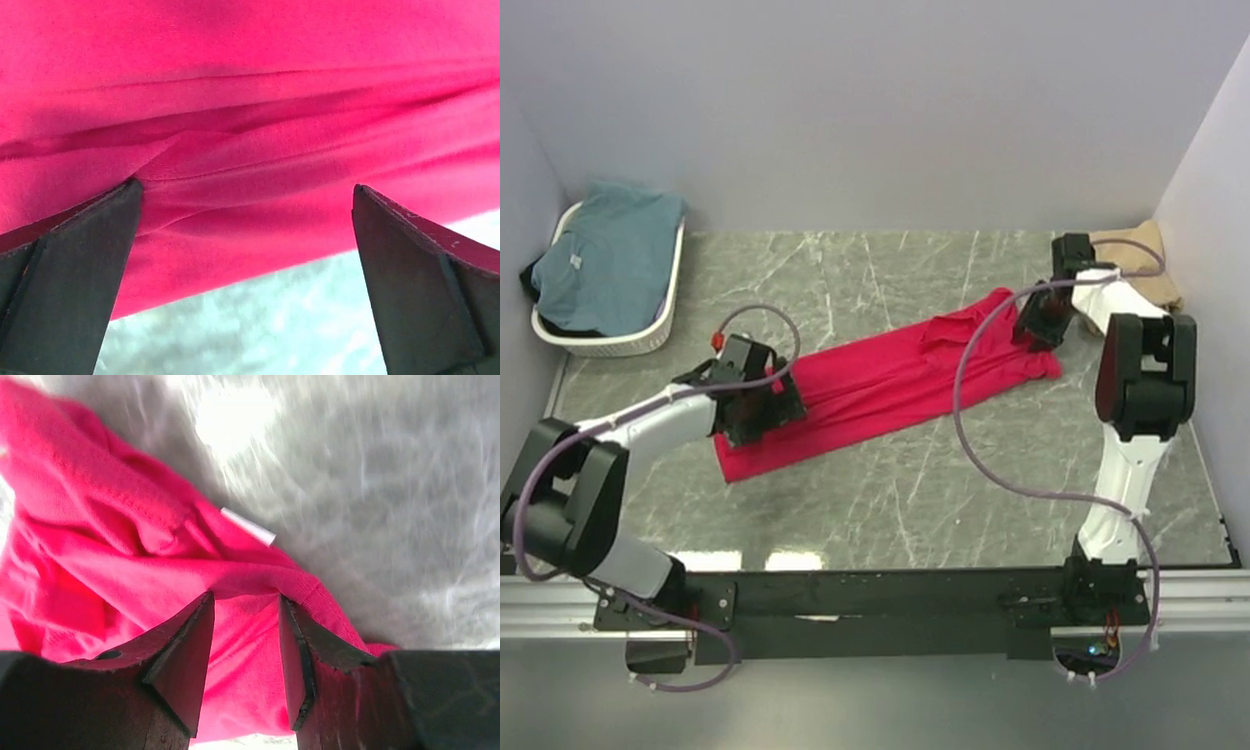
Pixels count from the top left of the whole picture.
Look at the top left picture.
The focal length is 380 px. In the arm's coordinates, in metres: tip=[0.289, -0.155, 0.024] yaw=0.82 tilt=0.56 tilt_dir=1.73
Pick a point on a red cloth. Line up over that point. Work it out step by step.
Red cloth: at (259, 57)
Spot straight below the gripper: (232, 173)
Offset right in the image ~ 0.014 m
Offset up in the image ~ 0.047 m
Image right, in the arm's axes = (cos(yaw), sin(yaw)) = (cos(0.82), sin(0.82)) = (0.682, 0.731)
Image up, in the arm's axes = (-sin(yaw), cos(yaw)) = (-0.731, 0.682)
Move = offset right * image right + offset up * image up = 0.014 * (0.682, 0.731) + 0.047 * (-0.731, 0.682) = (-0.025, 0.042) m
Target = tip + move = (0.289, -0.155) + (-0.025, 0.042) = (0.264, -0.113) m
Distance to move = sqrt((-0.025)**2 + 0.042**2) = 0.049 m
Lined up already (within 0.02 m)? 0.049 >= 0.02, so no
